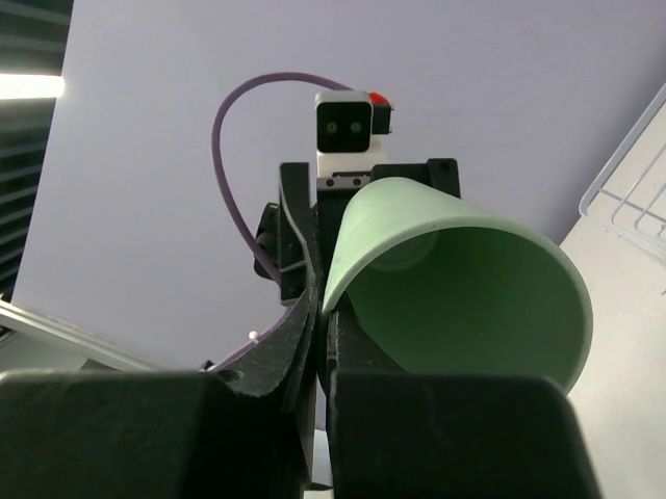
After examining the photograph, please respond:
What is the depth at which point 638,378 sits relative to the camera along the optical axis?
44.3 cm

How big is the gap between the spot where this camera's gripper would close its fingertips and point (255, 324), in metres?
0.677

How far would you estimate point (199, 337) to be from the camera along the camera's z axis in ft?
2.680

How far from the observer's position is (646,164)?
565 mm

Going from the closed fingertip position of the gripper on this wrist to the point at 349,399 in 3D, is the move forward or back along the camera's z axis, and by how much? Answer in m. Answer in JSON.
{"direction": "back", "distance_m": 0.117}

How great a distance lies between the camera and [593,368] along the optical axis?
506 mm

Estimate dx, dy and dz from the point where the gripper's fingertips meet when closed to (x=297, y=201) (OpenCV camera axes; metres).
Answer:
(-0.023, -0.048, 0.117)

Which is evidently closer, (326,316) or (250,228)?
(326,316)

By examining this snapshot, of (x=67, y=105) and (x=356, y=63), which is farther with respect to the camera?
(x=67, y=105)

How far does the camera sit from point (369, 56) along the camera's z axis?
0.618 m

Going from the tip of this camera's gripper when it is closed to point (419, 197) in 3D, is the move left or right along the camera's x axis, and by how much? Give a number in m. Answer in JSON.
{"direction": "right", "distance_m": 0.037}

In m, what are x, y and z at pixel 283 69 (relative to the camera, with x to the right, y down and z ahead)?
(-0.089, -0.275, 0.629)

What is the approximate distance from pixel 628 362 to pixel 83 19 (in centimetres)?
87.9

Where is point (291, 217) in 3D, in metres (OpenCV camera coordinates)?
(-0.031, -0.018, 0.255)

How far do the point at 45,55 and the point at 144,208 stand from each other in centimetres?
276.7

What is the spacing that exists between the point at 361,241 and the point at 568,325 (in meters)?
0.073

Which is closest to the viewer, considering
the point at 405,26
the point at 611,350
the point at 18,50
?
the point at 611,350

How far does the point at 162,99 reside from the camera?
25.70 inches

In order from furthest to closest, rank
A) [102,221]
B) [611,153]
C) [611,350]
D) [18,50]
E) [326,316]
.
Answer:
[18,50], [102,221], [611,153], [611,350], [326,316]

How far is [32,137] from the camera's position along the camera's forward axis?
2895 mm

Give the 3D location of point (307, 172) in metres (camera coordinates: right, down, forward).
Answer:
(-0.024, -0.052, 0.285)

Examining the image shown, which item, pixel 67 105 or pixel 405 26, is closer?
pixel 405 26

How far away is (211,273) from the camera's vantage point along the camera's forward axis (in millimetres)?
762

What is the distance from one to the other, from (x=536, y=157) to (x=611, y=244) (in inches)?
7.17

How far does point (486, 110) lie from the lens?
2.097ft

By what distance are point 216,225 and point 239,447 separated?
2.350 ft

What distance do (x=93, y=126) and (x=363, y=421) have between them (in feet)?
2.600
